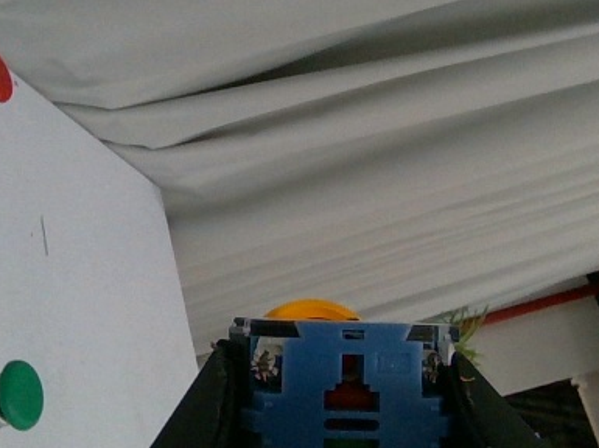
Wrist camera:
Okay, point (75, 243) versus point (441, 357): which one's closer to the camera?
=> Point (441, 357).
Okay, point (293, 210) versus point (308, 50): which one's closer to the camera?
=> Point (308, 50).
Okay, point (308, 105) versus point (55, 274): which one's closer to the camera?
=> Point (55, 274).
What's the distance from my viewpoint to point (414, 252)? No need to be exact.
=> About 1.35 m.
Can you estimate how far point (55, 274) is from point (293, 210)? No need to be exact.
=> About 0.46 m.
